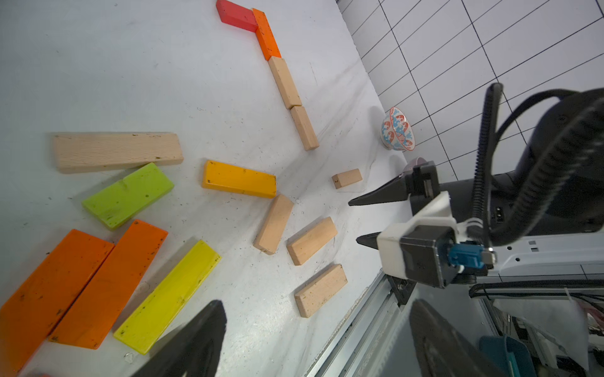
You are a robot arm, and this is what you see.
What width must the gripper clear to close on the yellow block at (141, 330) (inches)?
1.1
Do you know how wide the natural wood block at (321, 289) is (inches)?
1.3
